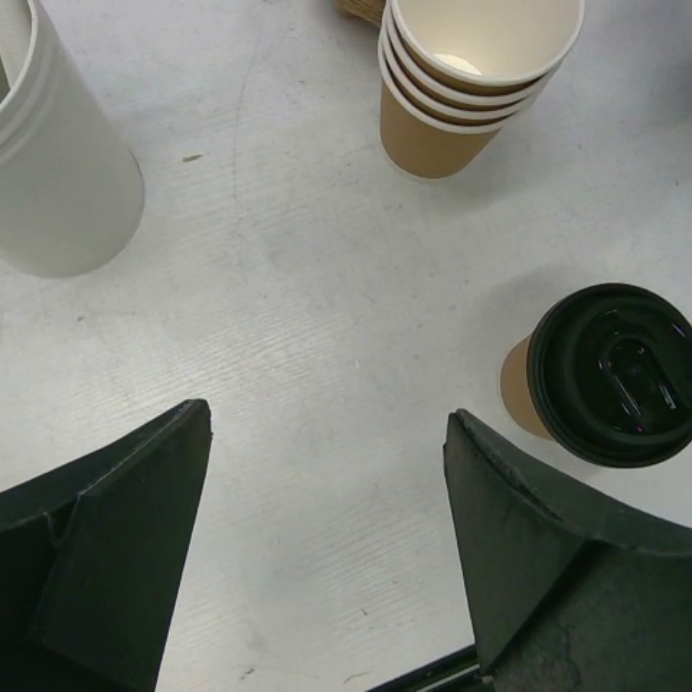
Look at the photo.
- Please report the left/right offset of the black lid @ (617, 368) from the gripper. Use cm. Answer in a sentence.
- In the left-right direction, the black lid @ (617, 368) is displaced from the claw by 12.9 cm right.
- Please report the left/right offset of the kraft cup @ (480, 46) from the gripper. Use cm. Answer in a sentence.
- In the left-right direction, the kraft cup @ (480, 46) is displaced from the claw by 7.7 cm right.
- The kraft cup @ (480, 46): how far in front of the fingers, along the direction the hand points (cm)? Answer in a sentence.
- The forward distance from the fingertips along the gripper's axis to the kraft cup @ (480, 46) is 25.1 cm.
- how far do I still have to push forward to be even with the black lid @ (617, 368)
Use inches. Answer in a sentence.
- The gripper's remaining advance to be level with the black lid @ (617, 368) is 3.1 in.
